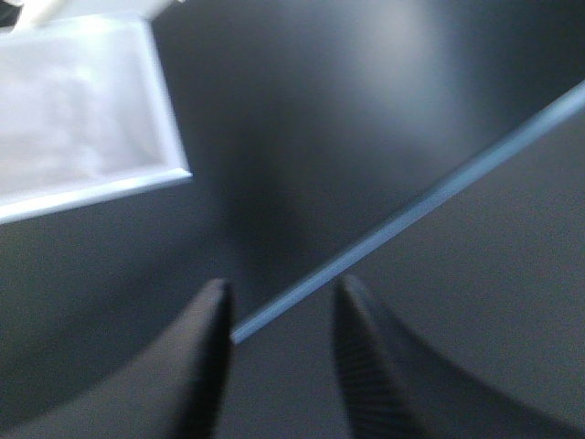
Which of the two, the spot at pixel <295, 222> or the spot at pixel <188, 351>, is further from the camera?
The spot at pixel <295, 222>.
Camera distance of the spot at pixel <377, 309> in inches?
3.8 inches.
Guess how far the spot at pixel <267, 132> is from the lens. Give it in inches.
22.4 inches.
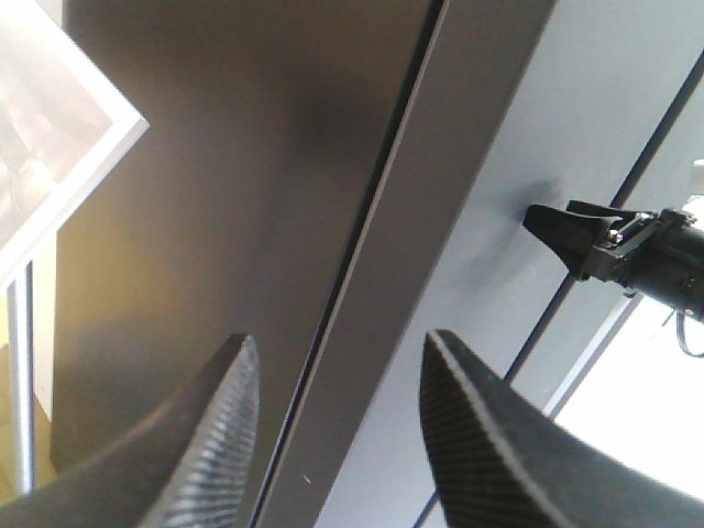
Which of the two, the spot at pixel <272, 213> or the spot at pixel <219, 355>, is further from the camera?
The spot at pixel <272, 213>.
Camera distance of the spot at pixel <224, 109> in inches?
20.6 inches.
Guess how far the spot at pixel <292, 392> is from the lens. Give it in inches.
21.8 inches.
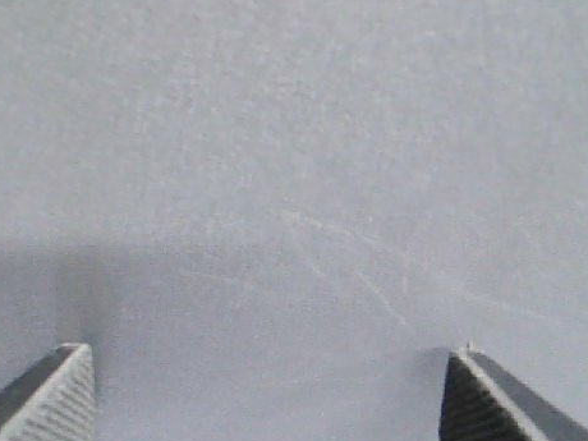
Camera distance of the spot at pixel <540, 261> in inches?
5.0 inches.
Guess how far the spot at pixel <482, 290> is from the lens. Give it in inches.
5.0 inches.
